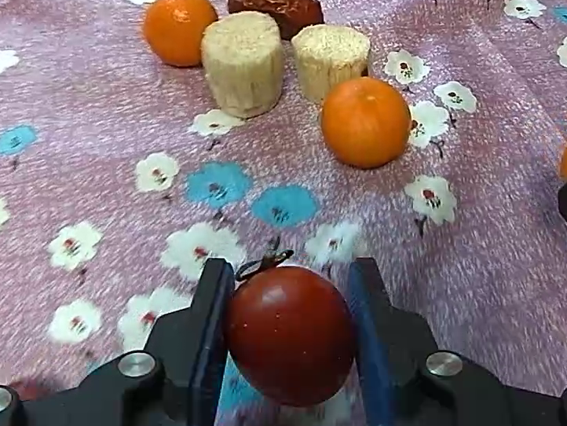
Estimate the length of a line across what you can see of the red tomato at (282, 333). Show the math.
Actual span ~ 2.9 cm
Opposite edges: (232, 359), (347, 301)
Apparent span = sqrt((347 - 232)**2 + (359 - 301)**2) = 129 px
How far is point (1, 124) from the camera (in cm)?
19.4
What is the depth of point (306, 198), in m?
0.174
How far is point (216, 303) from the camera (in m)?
0.101
